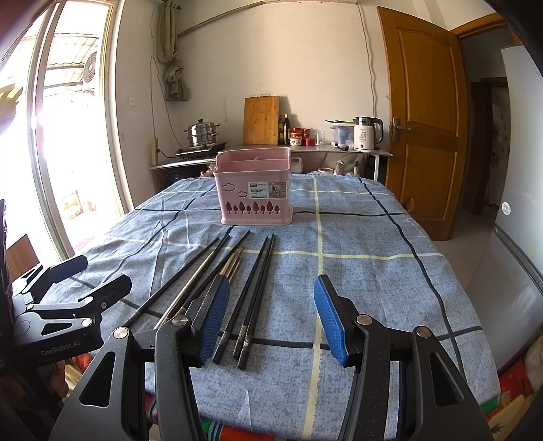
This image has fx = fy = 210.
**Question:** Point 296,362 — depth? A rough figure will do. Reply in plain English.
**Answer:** The distance from the camera to point 296,362 is 0.16 meters.

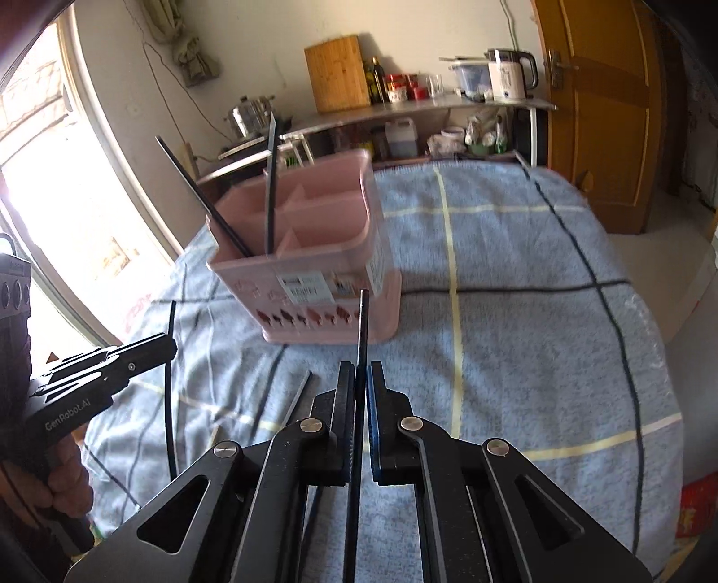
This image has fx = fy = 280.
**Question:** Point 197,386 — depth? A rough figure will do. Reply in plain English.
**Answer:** The distance from the camera to point 197,386 is 0.27 meters.

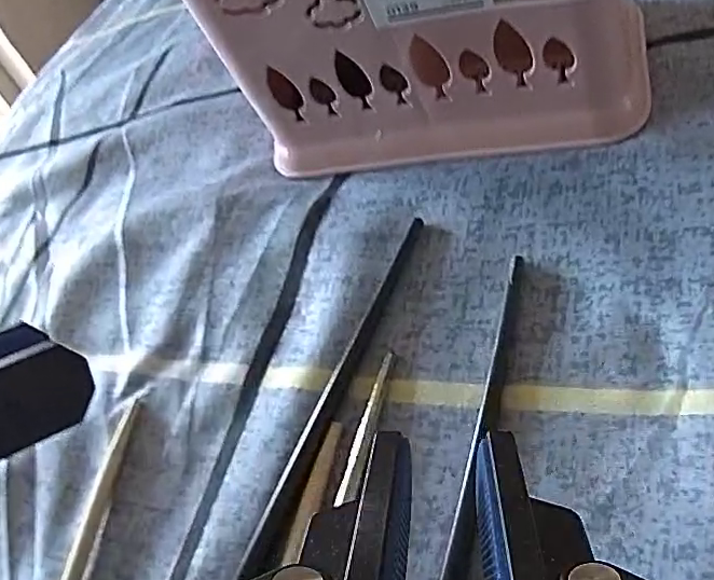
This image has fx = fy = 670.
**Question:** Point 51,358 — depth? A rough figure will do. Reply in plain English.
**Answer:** The distance from the camera to point 51,358 is 0.14 meters.

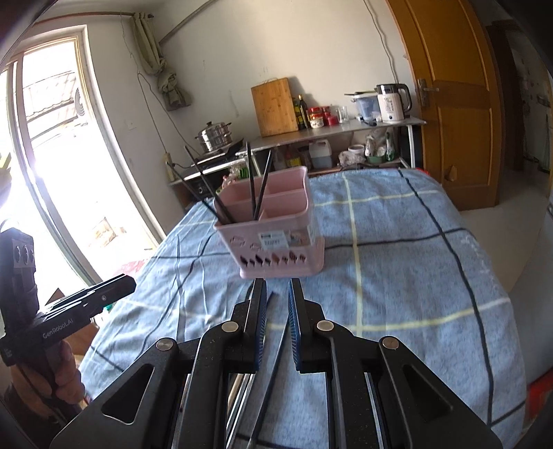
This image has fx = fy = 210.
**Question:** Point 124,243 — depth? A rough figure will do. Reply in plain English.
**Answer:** The distance from the camera to point 124,243 is 2.82 meters.

